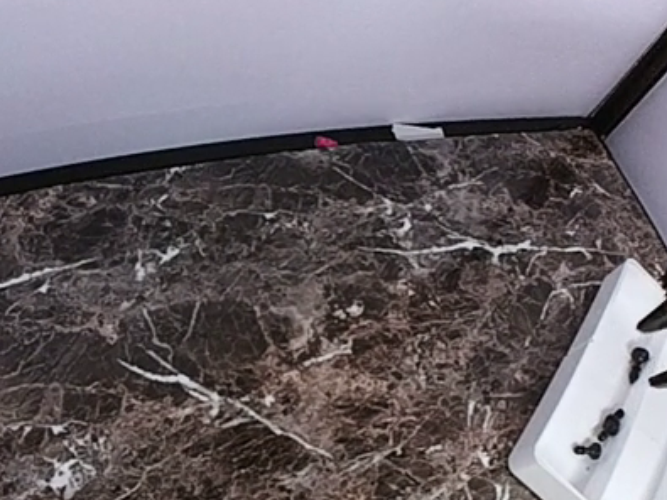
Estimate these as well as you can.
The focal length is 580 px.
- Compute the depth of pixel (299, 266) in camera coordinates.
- 48.6 cm
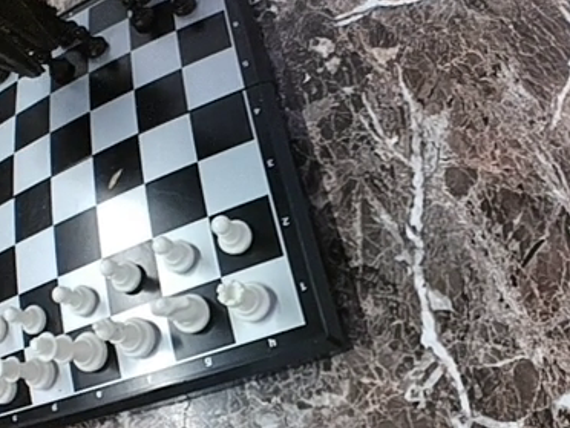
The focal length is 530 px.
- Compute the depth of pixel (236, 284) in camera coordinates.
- 20.9 cm
